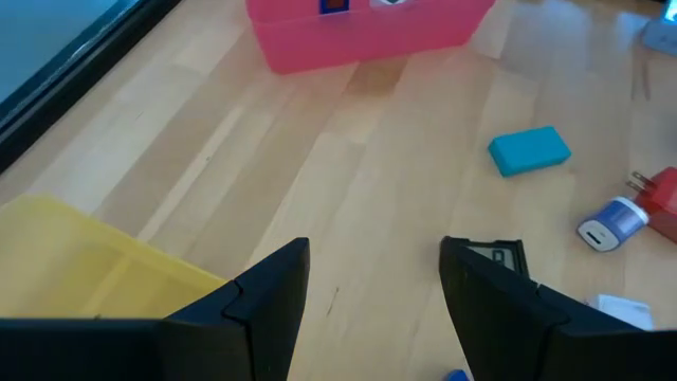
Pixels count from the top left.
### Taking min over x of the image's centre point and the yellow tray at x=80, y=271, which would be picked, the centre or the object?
the object

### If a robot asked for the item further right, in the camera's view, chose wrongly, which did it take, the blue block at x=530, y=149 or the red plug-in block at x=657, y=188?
the blue block

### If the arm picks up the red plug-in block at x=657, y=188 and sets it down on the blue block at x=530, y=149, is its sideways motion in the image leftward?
yes

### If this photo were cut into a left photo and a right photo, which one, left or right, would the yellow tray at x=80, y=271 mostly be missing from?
right

